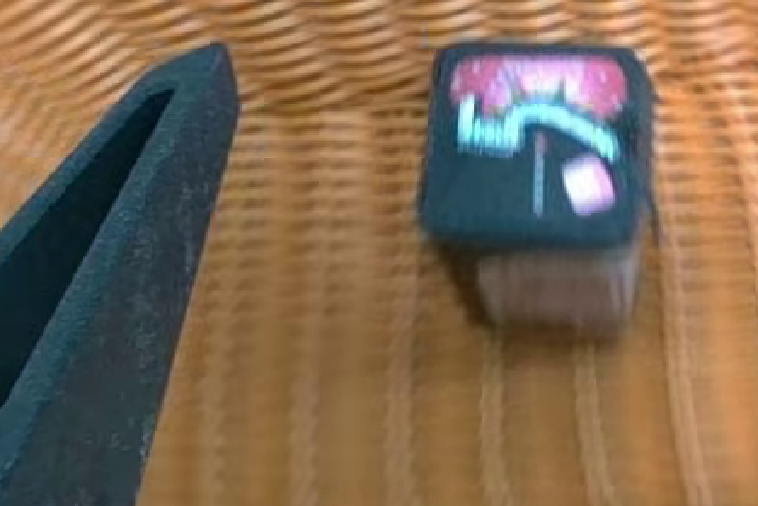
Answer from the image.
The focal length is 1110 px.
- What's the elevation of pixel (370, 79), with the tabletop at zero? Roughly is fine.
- about 0.02 meters
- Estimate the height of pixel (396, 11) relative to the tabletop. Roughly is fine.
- about 0.04 meters
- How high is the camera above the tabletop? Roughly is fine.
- about 0.29 meters
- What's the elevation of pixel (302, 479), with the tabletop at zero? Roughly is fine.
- about 0.00 meters
